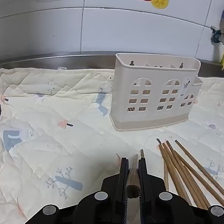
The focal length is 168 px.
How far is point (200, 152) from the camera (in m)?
0.331
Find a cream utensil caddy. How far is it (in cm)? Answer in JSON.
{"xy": [155, 92], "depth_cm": 30.2}
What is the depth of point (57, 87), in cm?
34.5
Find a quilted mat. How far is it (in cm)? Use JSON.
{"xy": [37, 119], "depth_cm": 31.5}
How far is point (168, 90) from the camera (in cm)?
30.9
